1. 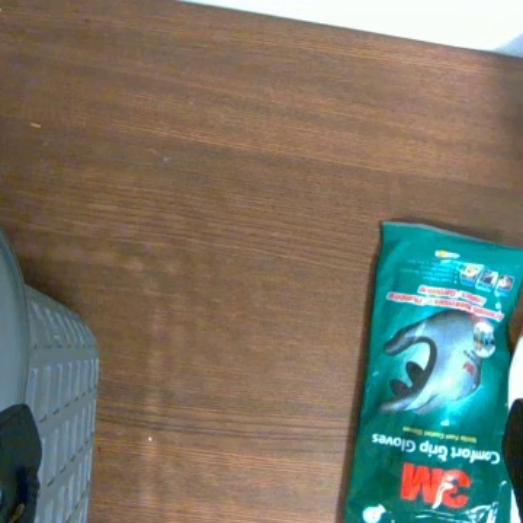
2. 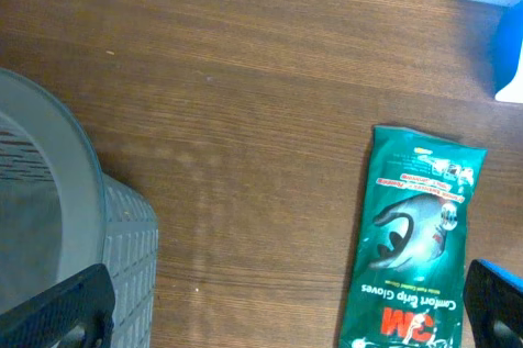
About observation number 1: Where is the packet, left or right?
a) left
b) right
b

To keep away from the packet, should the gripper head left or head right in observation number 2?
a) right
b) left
b

